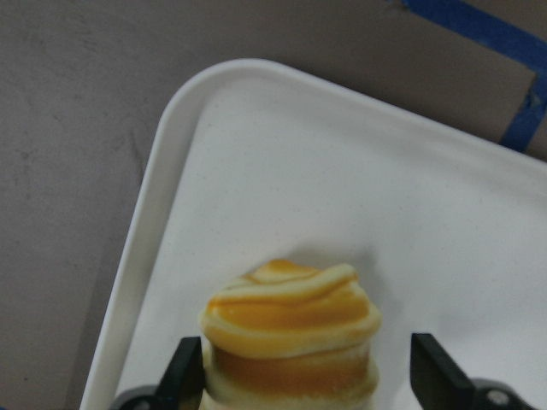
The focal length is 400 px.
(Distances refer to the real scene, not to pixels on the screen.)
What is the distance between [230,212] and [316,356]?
0.06 m

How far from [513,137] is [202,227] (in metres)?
0.12

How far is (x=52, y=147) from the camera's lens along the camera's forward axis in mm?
159

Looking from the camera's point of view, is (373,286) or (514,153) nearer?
(514,153)

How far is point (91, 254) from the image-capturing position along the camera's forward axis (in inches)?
6.64

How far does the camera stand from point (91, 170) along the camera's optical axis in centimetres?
16.0

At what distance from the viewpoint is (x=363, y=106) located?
0.471ft

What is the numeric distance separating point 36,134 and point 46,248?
4.8cm

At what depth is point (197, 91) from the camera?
0.471ft

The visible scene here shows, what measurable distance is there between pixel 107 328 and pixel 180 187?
6.5cm

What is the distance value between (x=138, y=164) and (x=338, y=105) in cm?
8.2

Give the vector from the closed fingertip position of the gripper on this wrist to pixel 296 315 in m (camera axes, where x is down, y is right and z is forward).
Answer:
(-0.021, -0.005, -0.028)

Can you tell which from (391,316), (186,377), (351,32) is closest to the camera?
(186,377)

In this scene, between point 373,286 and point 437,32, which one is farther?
point 373,286

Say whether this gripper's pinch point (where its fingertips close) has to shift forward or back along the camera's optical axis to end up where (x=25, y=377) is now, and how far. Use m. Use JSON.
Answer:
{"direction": "forward", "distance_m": 0.024}

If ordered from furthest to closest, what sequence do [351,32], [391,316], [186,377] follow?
[391,316] → [351,32] → [186,377]

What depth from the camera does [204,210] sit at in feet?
0.52

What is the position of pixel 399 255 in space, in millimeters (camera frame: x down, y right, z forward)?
(20, 50, 159)

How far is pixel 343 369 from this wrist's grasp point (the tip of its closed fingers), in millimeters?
30

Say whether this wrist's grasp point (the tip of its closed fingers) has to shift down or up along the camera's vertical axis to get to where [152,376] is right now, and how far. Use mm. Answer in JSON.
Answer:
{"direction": "down", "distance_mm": 19}

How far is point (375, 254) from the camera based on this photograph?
0.16 meters

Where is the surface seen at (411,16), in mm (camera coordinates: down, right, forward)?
(-67, 48, 141)

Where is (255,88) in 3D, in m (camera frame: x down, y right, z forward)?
(-0.043, -0.007, 0.146)

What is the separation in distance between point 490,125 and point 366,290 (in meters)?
0.08

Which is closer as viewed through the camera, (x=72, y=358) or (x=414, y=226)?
(x=414, y=226)

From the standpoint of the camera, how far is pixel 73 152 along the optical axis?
15.9 centimetres

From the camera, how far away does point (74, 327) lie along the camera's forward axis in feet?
0.58
